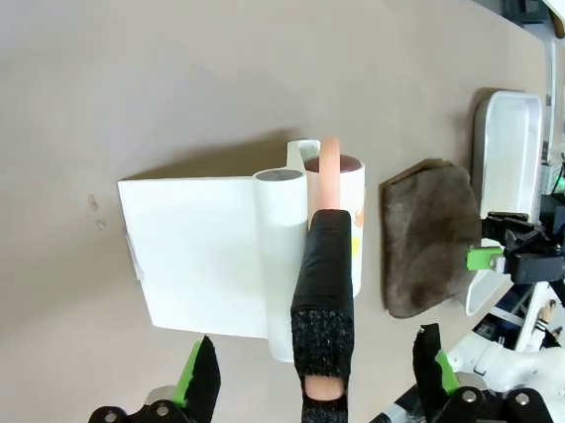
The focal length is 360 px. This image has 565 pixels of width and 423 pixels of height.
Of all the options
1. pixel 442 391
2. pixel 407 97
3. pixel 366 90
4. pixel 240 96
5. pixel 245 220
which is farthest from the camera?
pixel 407 97

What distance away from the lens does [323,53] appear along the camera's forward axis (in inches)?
10.35

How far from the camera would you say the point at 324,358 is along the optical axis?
10.3 centimetres

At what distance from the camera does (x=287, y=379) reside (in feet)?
1.095

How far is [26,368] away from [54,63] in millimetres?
192

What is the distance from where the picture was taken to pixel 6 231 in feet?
0.531

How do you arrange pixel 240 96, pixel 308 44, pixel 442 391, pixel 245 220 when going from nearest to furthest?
pixel 442 391 < pixel 245 220 < pixel 240 96 < pixel 308 44

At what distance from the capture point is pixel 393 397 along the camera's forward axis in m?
0.500

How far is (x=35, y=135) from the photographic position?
0.162 meters

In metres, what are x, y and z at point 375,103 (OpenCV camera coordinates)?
(0.084, -0.098, 0.310)

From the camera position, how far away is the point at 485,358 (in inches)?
28.76

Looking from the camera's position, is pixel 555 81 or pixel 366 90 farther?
pixel 555 81

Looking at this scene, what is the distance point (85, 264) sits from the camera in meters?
0.196

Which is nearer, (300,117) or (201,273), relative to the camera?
(201,273)

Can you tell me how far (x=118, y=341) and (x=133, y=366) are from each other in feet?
0.085

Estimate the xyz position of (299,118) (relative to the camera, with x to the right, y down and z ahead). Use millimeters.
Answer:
(13, -70, 265)

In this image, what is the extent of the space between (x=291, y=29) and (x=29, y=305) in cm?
25.7

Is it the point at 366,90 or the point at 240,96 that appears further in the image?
the point at 366,90

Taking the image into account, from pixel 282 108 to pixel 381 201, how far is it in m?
0.151

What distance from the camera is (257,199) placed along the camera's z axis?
17.0 centimetres

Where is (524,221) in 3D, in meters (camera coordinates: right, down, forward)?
(0.291, 0.009, 0.365)

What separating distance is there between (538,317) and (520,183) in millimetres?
1835

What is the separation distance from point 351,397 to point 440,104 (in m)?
0.381
